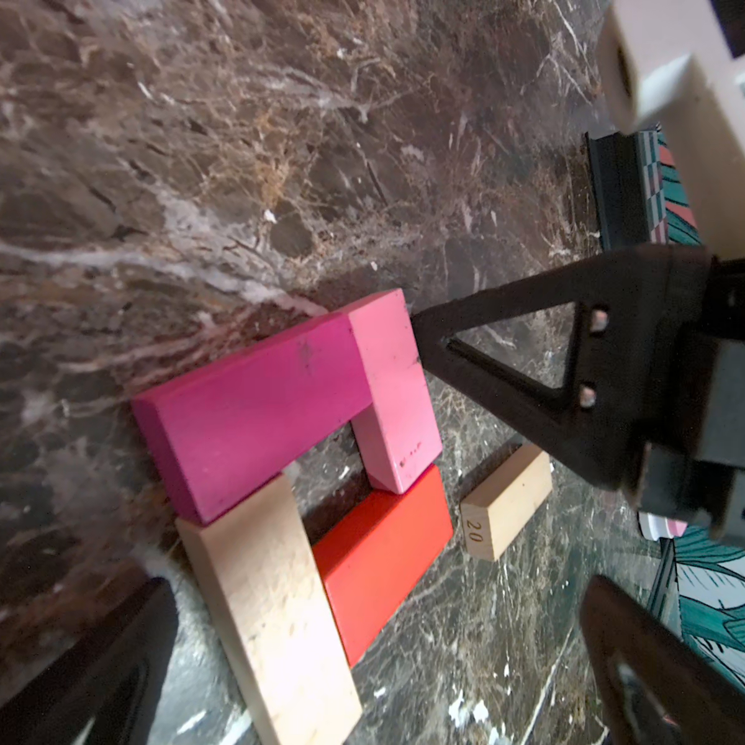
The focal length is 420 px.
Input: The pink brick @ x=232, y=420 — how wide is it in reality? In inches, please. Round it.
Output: 1
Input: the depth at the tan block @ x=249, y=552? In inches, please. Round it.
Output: 4
